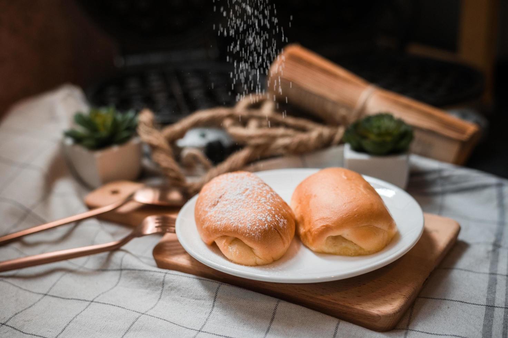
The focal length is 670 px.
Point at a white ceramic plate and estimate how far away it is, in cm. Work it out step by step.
Position in the image: (298, 251)
Edges: (184, 247), (421, 229)
Size in the image = sqrt((421 - 184)^2 + (247 - 229)^2) = 238 px
True size: about 18.7 cm
Depth = focal length * true size / size in the image = 670 * 18.7 / 238 = 52.6 cm
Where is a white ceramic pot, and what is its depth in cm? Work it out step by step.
Position in the image: (104, 162)
Edges: (67, 162), (140, 162)
Size in the image = 140 - 67 = 73 px
True size: about 7.8 cm
Depth = focal length * true size / size in the image = 670 * 7.8 / 73 = 71.6 cm
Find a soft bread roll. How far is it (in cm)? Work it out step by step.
Position in the image: (341, 214)
Edges: (295, 190), (390, 240)
Size in the image = sqrt((390 - 295)^2 + (240 - 190)^2) = 107 px
True size: about 8.5 cm
Depth = focal length * true size / size in the image = 670 * 8.5 / 107 = 53.2 cm
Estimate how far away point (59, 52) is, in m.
0.99
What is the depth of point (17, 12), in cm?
89.4
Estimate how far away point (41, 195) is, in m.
0.69
